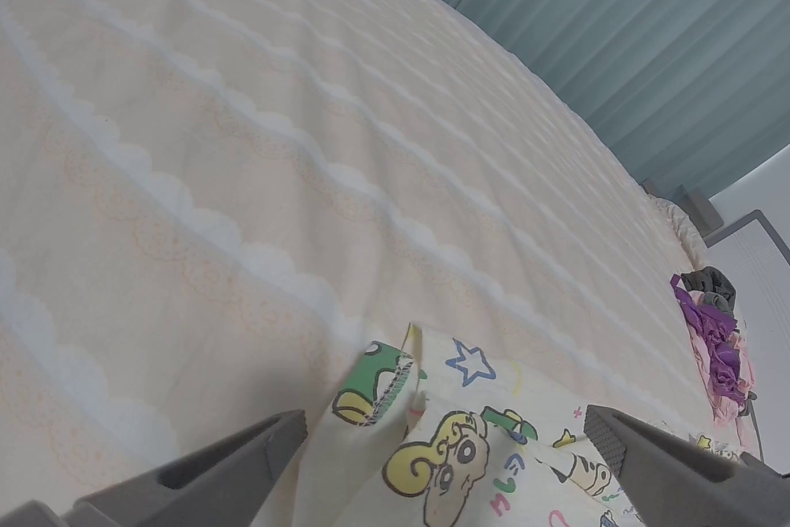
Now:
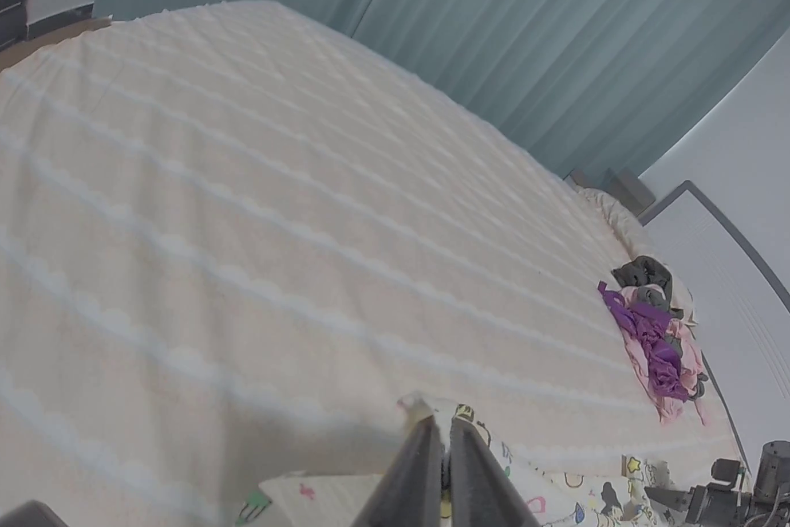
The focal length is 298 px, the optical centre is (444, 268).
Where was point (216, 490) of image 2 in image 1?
[358, 305]
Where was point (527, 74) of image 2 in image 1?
[618, 74]
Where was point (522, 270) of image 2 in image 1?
[615, 235]
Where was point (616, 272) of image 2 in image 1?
[684, 276]
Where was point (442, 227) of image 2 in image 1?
[553, 172]
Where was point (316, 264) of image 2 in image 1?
[461, 153]
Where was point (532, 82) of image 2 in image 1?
[622, 82]
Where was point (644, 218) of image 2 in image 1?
[709, 240]
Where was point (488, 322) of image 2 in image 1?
[594, 260]
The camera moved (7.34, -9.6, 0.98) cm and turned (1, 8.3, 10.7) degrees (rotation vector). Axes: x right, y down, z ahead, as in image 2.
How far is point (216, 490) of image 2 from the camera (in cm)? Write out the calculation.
Same point in image 1: (358, 305)
Lens distortion: too large to triangulate
Estimated depth ≈ 11.6 cm
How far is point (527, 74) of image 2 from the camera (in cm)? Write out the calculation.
Same point in image 1: (618, 74)
Lens distortion: too large to triangulate
Estimated depth ≈ 118.1 cm
